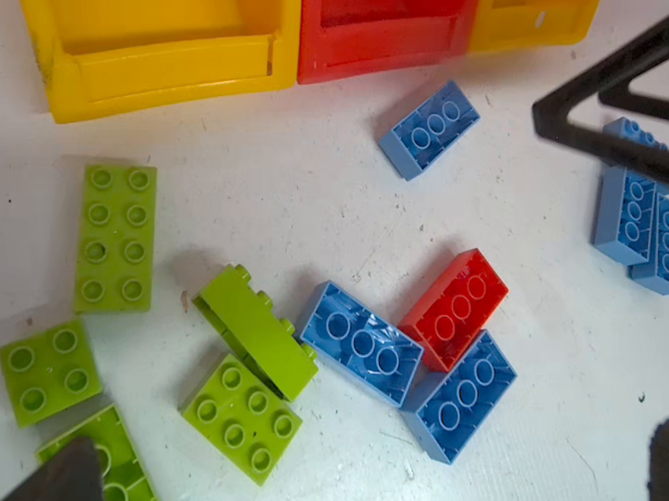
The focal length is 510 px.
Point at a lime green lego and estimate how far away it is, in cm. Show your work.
Pixel: (118, 204)
Edge pixels: (112, 312), (119, 166)
Size in pixels = √((119 − 112)² + (312 − 166)²) = 146 px
Actual size ≈ 6.3 cm
Depth = focal length × actual size ÷ size in pixels = 510 × 6.3 ÷ 146 = 22.0 cm
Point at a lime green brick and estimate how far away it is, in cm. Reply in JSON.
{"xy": [48, 365], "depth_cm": 21.0}
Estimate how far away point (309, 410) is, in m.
0.265
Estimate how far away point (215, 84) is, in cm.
26.0
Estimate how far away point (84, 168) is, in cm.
23.7
